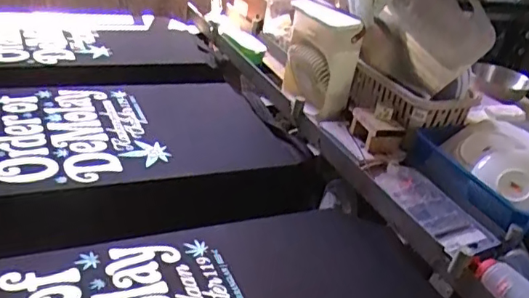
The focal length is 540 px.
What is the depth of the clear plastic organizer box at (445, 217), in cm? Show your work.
Opposite edges: (382, 172), (478, 253)
Real size: about 23.8 cm
Apparent size = sqrt((478 - 382)^2 + (253 - 172)^2) = 126 px
Distance from the camera = focal length * real size / apparent size = 540 * 23.8 / 126 = 102.0 cm
